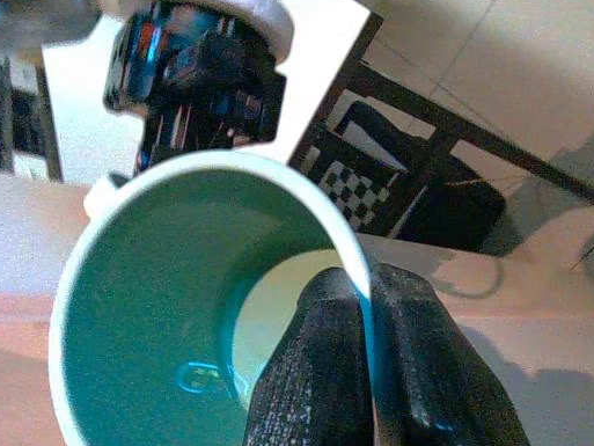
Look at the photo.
Say whether the spot at pixel (x=153, y=132) sits closer to the lens than the spot at pixel (x=343, y=396) does. (Y/N)

N

Report the depth value at the spot at pixel (x=255, y=314). (in inches)

6.2 inches

Work out how far the spot at pixel (x=171, y=279) is from the camera's viewpoint. (in inches)

5.5 inches

What's the z-distance of the spot at pixel (x=209, y=66) from the camera? (in inches)

6.1 inches

